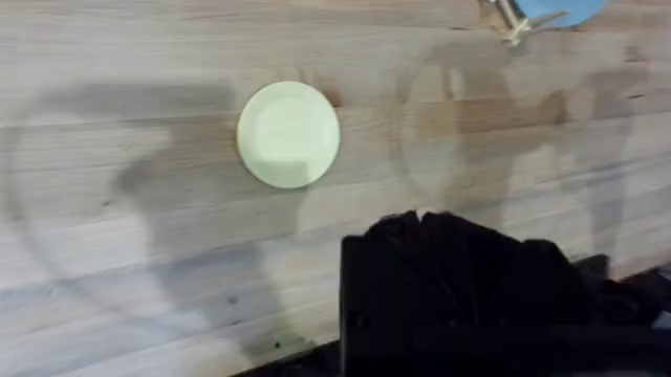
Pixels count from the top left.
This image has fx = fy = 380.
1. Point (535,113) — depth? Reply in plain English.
Its depth is about 57.2 cm.
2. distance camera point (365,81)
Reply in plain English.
It's 45.2 cm away.
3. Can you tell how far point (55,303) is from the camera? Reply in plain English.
35.1 cm.
